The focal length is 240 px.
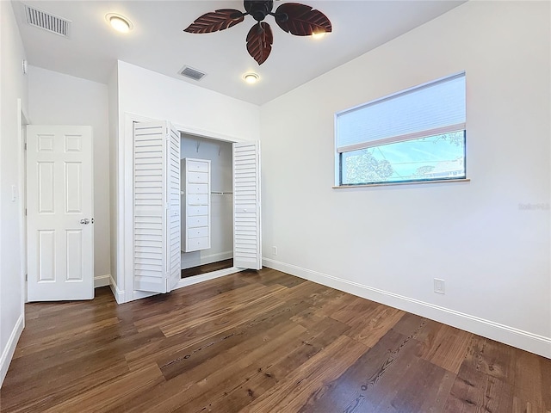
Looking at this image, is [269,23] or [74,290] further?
[74,290]

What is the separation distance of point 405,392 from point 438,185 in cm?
166

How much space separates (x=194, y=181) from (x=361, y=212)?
261cm

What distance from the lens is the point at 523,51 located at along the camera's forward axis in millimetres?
1743

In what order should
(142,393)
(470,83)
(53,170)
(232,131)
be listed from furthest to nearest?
(232,131), (53,170), (470,83), (142,393)

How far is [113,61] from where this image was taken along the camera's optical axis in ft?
8.89

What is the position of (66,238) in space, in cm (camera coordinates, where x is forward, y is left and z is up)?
(271, 239, -37)

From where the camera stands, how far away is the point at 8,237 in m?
1.74

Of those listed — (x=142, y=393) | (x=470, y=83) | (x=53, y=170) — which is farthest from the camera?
(x=53, y=170)

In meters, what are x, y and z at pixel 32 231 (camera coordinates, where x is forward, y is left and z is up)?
(2.61, 2.68, -0.27)

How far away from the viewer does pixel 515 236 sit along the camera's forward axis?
179cm

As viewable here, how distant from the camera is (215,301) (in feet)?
8.71

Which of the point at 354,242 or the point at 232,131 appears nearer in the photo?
the point at 354,242

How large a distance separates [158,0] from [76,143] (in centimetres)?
184

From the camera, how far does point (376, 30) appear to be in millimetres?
2277

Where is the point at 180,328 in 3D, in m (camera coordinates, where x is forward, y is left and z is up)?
(2.11, 0.85, -1.09)

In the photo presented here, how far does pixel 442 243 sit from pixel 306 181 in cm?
172

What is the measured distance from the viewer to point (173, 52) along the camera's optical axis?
257 centimetres

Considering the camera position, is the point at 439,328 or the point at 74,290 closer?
the point at 439,328

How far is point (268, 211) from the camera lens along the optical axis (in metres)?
3.94

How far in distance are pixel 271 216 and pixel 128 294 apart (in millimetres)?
2171

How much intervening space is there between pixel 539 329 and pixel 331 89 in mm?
2927

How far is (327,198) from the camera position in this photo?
3.04 metres
